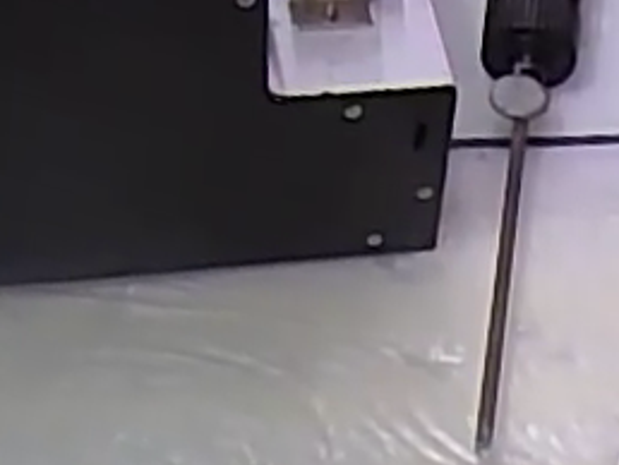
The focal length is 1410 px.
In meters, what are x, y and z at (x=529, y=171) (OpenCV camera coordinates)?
(0.074, -0.021, 0.488)

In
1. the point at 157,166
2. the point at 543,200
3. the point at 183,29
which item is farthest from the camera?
the point at 543,200

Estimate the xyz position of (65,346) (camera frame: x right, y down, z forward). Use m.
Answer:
(-0.077, 0.036, 0.446)

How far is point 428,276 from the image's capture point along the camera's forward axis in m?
0.46

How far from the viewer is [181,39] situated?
1.259 ft

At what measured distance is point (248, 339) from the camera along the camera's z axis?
44.7 centimetres

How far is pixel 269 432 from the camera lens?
42.5 cm

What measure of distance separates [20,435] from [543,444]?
15.5 centimetres

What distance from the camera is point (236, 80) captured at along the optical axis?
398 millimetres

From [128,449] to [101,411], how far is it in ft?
0.06

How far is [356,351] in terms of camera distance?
44.4 cm

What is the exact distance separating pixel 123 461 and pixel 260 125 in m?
0.11

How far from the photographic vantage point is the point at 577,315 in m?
0.45

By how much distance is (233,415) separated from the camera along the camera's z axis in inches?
16.92

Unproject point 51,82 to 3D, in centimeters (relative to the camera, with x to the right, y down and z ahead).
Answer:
(-7.2, -4.2, 39.0)

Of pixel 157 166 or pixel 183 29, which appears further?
pixel 157 166

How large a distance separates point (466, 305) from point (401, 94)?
0.08m

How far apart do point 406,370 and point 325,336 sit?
0.03 m

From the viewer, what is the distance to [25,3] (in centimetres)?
36.7

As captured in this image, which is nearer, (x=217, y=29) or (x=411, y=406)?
(x=217, y=29)

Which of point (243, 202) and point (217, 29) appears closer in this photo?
point (217, 29)

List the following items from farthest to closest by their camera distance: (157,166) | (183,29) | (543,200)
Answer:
(543,200) > (157,166) > (183,29)
